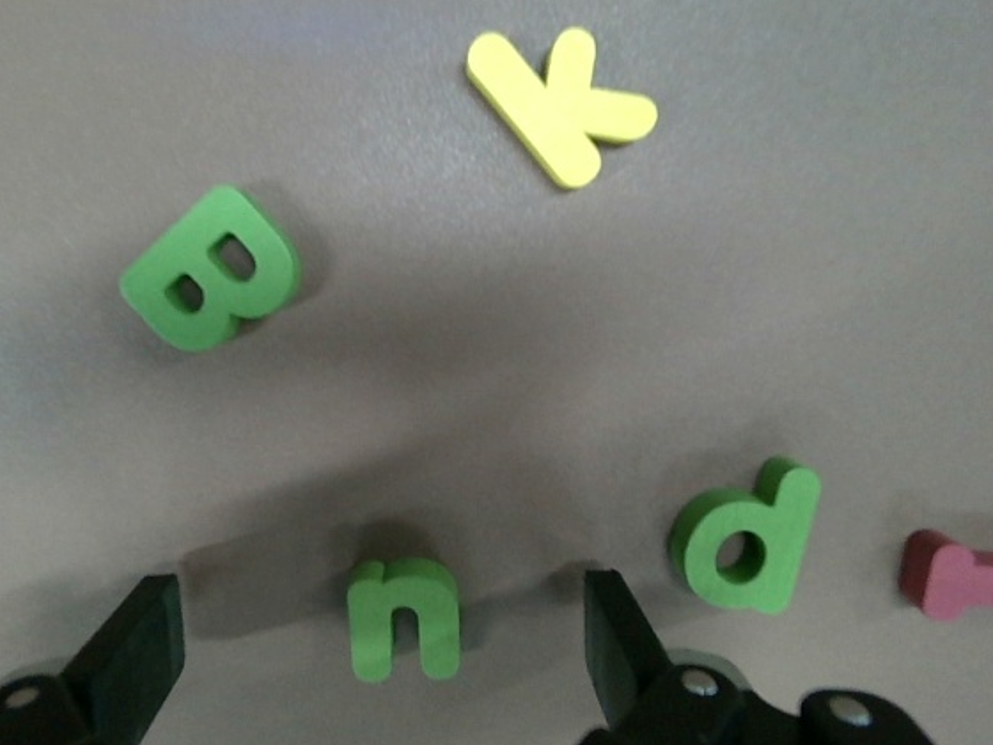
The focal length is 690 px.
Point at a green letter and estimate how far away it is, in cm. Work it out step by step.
Pixel: (187, 252)
Opposite edges: (156, 332), (272, 223)
Size in pixels = √((272 − 156)² + (332 − 223)²) = 159 px
True size ≈ 3.1 cm
Distance = focal length × true size ÷ size in pixels = 690 × 3.1 ÷ 159 = 13.5 cm
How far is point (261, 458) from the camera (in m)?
0.145
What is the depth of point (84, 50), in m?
0.132
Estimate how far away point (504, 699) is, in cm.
15.3
